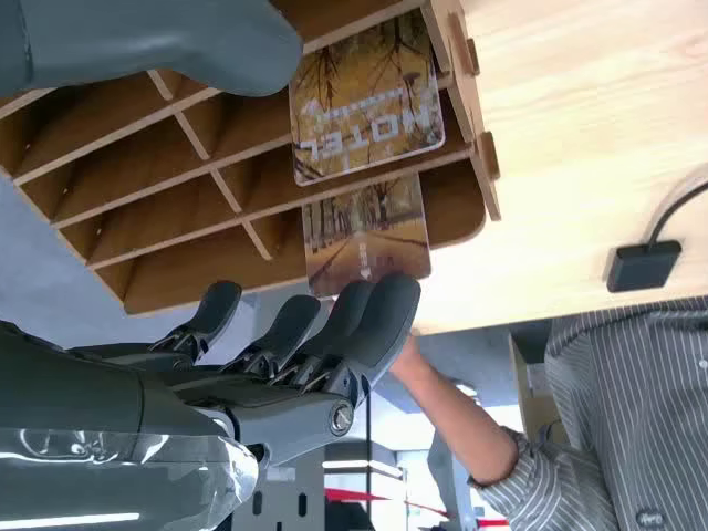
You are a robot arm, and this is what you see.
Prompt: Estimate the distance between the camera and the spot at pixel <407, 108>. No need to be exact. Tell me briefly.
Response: It's 15 cm away.

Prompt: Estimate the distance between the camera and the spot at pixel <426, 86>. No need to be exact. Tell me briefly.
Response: It's 14 cm away.

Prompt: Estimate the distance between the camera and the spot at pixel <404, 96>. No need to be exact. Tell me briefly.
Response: It's 15 cm away.

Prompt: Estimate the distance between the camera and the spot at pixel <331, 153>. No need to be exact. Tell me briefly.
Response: It's 15 cm away.

